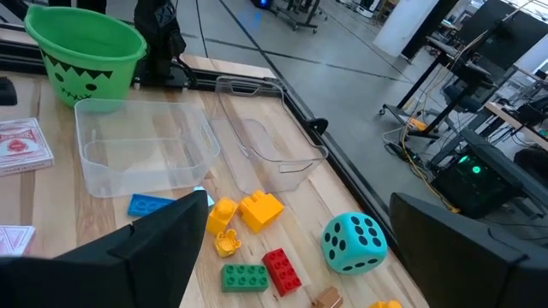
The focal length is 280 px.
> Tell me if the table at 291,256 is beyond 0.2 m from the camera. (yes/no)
Yes
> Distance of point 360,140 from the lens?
3.04 m
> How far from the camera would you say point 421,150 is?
3.46 m
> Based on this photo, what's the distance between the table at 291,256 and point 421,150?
3.51 m
